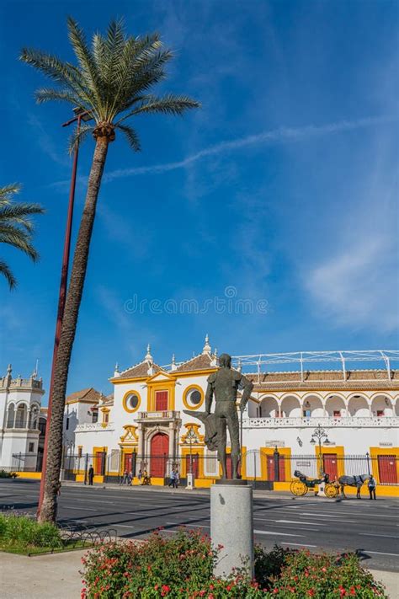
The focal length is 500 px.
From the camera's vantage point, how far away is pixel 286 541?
40.1 feet

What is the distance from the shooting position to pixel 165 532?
13.1 meters

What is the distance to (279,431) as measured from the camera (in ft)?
133

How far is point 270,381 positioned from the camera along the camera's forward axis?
50906mm

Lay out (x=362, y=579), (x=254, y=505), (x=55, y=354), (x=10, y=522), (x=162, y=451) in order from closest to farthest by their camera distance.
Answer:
1. (x=362, y=579)
2. (x=10, y=522)
3. (x=55, y=354)
4. (x=254, y=505)
5. (x=162, y=451)

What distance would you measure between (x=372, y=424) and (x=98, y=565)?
3577cm

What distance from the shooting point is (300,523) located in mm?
16594

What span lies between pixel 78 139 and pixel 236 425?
467 inches

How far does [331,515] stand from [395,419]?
20093 millimetres

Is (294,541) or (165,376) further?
(165,376)

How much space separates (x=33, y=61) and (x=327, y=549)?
15.5 m

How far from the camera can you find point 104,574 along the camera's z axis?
19.6 ft

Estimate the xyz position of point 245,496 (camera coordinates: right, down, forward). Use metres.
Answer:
(0.61, 2.60, 6.56)

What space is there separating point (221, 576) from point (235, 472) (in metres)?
1.35

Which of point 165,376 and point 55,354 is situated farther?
point 165,376

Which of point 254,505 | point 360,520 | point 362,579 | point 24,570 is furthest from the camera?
point 254,505

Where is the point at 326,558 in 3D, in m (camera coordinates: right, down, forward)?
(1.66, 3.40, 6.51)

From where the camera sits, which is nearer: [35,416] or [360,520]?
[360,520]

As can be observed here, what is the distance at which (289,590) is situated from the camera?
553 cm

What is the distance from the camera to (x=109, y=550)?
21.8 feet

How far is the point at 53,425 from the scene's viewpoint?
39.6ft

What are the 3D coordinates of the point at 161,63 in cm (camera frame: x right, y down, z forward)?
(-116, -711, 1499)

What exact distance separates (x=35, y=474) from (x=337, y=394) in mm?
32004
